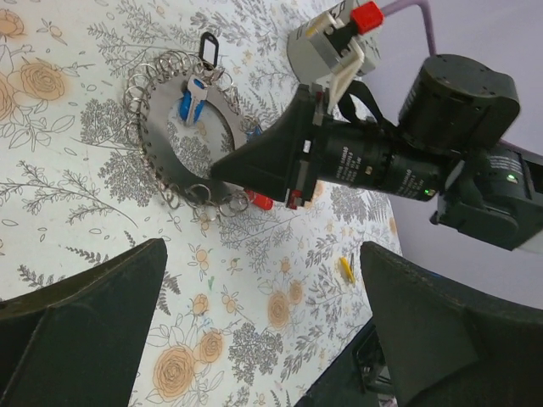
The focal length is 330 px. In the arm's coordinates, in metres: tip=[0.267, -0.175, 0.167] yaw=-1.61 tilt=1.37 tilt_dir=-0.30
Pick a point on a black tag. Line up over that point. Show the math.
Black tag: pixel (208, 52)
Spot straight below the gripper: (99, 276)
Gap right in the image ≈ 0.068 m
Gap up in the image ≈ 0.254 m
Image right, in the arm's axes = (cos(yaw), sin(yaw)) = (cos(-1.61), sin(-1.61)) = (-0.039, -0.999)
Image up, in the arm's axes = (-sin(yaw), cos(yaw)) = (0.999, -0.039)
Move = gap right * image right + gap up * image up = 0.068 * (-0.039, -0.999) + 0.254 * (0.999, -0.039) = (0.251, -0.078) m
Goal = tip + move = (0.267, -0.175) + (0.251, -0.078) = (0.518, -0.253) m
Length of the move = sqrt(0.251^2 + (-0.078)^2) = 0.263 m
Lined up before moving (within 0.02 m)? 0.263 >= 0.02, so no
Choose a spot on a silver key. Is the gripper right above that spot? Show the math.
Silver key: pixel (198, 93)
Spot straight below the gripper: (99, 276)
Gap right in the image ≈ 0.057 m
Gap up in the image ≈ 0.188 m
Image right, in the arm's axes = (cos(yaw), sin(yaw)) = (cos(-1.61), sin(-1.61)) = (-0.039, -0.999)
Image up, in the arm's axes = (-sin(yaw), cos(yaw)) = (0.999, -0.039)
Move = gap right * image right + gap up * image up = 0.057 * (-0.039, -0.999) + 0.188 * (0.999, -0.039) = (0.186, -0.064) m
Goal = tip + move = (0.267, -0.175) + (0.186, -0.064) = (0.453, -0.239) m
Length of the move = sqrt(0.186^2 + (-0.064)^2) = 0.197 m
Lined up (within 0.02 m)? 0.197 >= 0.02, so no
